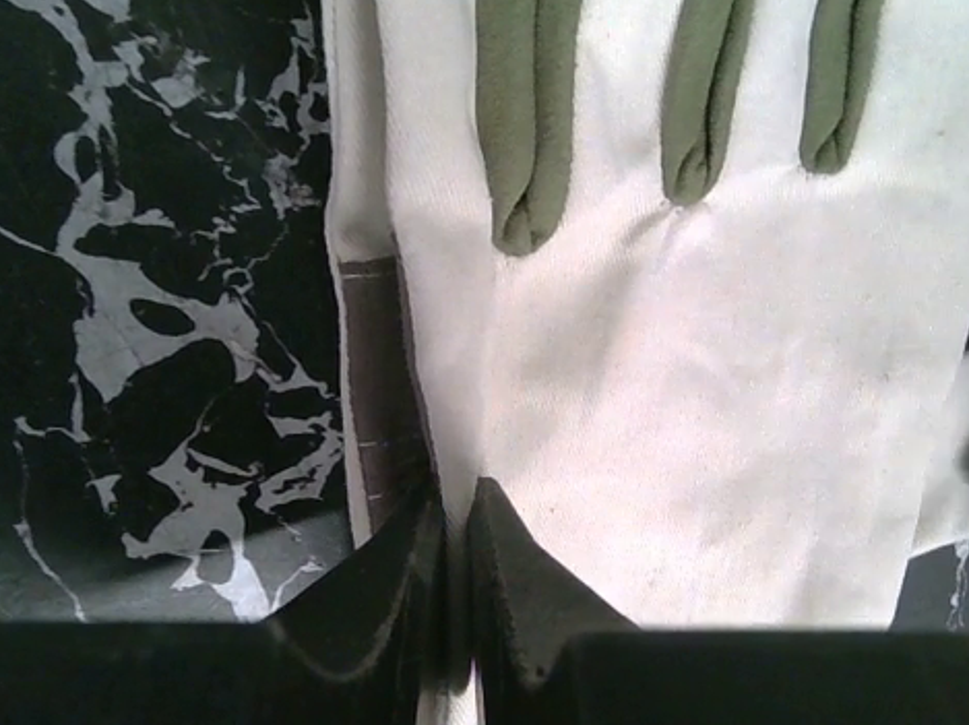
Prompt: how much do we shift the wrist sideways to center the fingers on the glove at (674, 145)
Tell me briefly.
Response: About 0.042 meters to the right.

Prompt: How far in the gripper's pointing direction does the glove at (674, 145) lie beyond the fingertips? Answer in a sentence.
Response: That'd be 0.055 meters.

